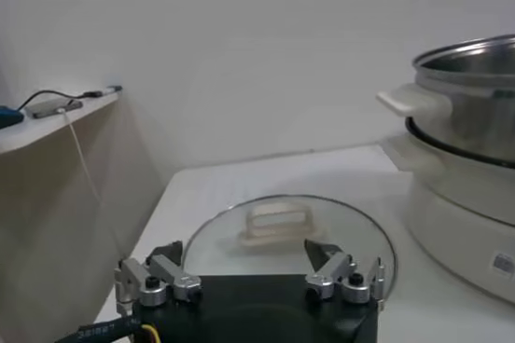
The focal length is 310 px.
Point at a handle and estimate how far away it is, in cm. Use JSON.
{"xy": [410, 102], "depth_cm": 29.9}
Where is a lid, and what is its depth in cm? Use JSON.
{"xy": [249, 242], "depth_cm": 41.6}
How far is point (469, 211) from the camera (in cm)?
29.5
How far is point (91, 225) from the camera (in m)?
0.87
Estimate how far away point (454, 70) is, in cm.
40.3
